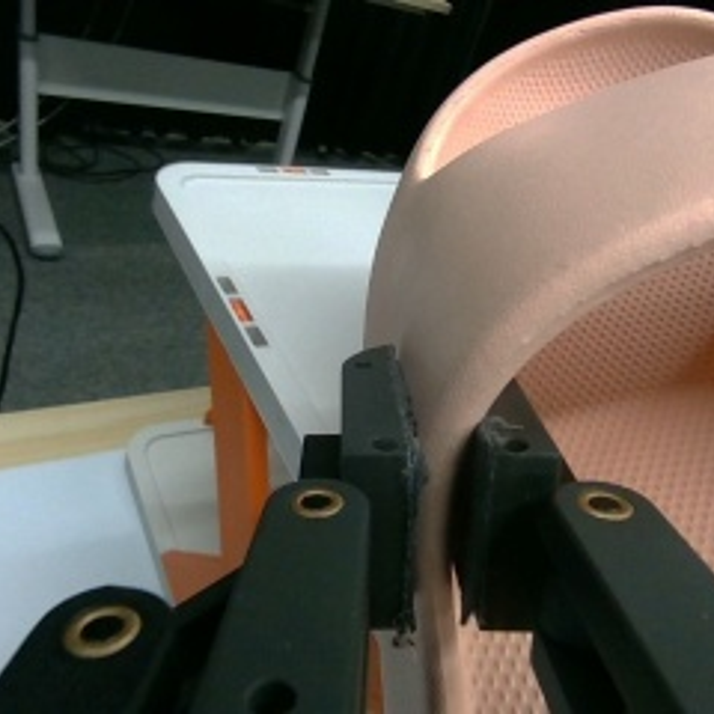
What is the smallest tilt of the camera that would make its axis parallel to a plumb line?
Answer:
53 deg
